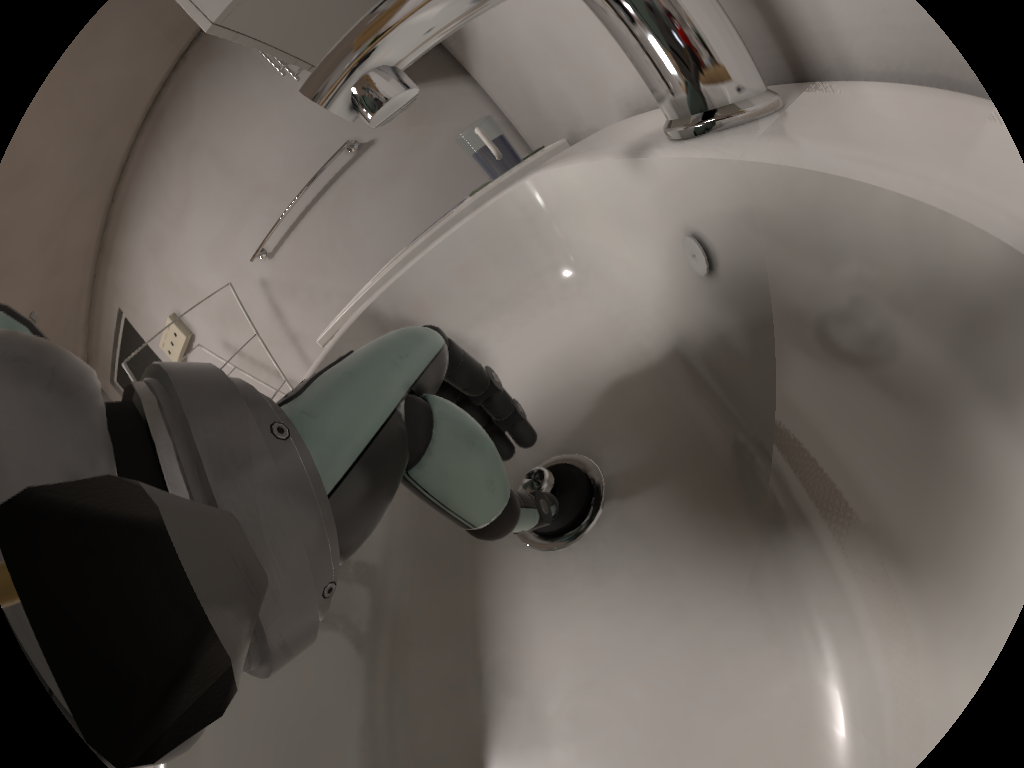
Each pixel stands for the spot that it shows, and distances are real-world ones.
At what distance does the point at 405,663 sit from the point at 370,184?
1.264 m

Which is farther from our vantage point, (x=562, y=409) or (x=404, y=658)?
(x=562, y=409)

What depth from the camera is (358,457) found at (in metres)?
0.063

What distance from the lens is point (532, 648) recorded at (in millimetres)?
135

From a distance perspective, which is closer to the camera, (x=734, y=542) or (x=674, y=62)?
(x=674, y=62)

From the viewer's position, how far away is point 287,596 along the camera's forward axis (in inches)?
1.33

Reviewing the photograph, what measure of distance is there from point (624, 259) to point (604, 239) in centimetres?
3.5

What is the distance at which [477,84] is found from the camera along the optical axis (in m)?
0.791

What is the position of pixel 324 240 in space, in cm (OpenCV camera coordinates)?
(-70.7, -54.1, 105.2)

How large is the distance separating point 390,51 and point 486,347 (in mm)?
325

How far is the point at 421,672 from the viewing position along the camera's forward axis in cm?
14.8

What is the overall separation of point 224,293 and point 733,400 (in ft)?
5.753

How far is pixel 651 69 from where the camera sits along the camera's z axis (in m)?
0.071

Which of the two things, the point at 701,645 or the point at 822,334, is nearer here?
the point at 822,334

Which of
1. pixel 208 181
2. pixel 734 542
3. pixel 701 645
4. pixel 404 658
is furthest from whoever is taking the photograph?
pixel 208 181

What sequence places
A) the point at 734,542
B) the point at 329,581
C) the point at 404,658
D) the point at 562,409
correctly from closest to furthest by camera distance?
the point at 329,581 < the point at 734,542 < the point at 404,658 < the point at 562,409

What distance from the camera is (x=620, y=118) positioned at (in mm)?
308

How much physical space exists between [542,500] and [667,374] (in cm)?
11.8

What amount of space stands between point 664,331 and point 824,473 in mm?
148

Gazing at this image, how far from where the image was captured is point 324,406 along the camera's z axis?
0.065 metres

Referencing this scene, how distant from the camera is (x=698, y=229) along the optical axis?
4.11 inches

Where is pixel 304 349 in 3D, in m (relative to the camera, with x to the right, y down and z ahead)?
(-0.930, -0.155, 1.304)

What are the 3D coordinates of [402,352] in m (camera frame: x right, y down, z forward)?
(-0.034, -0.010, 0.100)
